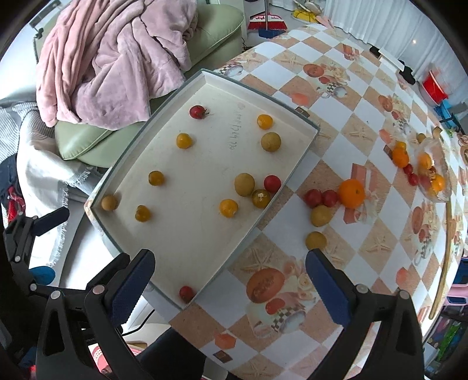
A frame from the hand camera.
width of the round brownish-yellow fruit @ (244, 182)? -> 24 millimeters.
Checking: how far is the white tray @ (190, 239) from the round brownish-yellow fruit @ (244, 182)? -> 100 millimeters.
